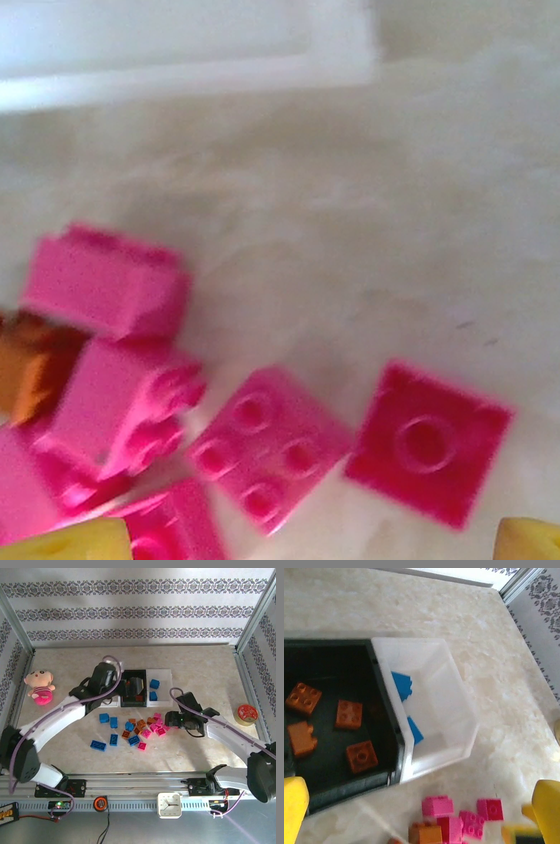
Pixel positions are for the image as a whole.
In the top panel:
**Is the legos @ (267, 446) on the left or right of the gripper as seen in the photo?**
left

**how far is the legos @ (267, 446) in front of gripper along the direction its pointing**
47 millimeters

